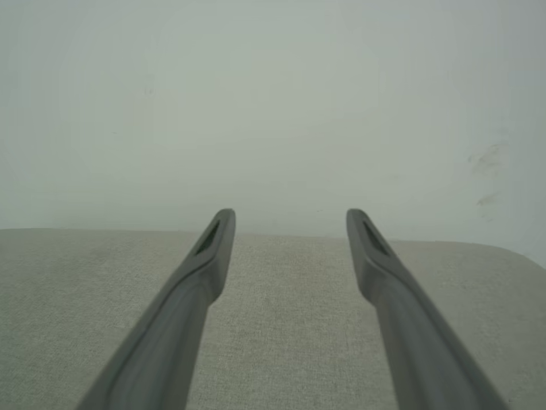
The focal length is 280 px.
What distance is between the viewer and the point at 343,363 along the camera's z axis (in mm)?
254

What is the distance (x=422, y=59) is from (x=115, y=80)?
641 millimetres

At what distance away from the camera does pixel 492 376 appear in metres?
0.234

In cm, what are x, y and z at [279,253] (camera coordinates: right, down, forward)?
(1.1, 7.5, 43.3)

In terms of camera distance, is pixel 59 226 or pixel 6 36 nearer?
pixel 6 36

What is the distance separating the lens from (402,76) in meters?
0.526

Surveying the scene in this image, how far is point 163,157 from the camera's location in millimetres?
661

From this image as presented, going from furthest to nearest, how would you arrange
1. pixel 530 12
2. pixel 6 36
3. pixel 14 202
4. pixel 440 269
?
1. pixel 14 202
2. pixel 6 36
3. pixel 530 12
4. pixel 440 269

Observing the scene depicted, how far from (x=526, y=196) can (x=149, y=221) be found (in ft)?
2.902

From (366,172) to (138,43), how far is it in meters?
0.551

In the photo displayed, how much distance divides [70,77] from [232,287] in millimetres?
623

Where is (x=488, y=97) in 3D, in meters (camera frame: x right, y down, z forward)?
(0.423, -0.212, 0.514)

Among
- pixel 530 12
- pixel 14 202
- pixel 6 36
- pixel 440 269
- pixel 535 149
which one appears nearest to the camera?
pixel 440 269

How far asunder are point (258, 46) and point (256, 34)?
0.075ft

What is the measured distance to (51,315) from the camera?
0.323 m

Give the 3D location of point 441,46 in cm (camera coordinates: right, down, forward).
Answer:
(31.7, -30.0, 49.8)

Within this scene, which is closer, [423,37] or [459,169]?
[423,37]

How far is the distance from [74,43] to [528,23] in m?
0.907

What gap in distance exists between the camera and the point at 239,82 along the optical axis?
577 mm

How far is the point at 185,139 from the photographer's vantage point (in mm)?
638

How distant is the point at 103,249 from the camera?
0.468 metres

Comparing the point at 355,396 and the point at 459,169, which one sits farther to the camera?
the point at 459,169

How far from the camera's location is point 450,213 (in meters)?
0.604
